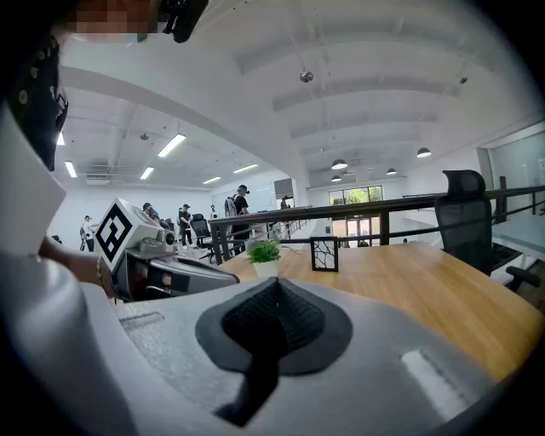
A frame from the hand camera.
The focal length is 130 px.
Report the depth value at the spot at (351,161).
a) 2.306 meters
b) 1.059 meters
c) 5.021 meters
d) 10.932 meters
c

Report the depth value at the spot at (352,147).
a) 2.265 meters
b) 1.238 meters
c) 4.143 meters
c

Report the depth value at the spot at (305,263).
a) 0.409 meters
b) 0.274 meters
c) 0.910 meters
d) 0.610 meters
d

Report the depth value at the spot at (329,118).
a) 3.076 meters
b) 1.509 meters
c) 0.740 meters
a

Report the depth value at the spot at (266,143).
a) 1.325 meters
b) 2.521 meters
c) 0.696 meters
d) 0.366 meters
b

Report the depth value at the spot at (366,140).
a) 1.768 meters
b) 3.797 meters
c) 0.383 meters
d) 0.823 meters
b

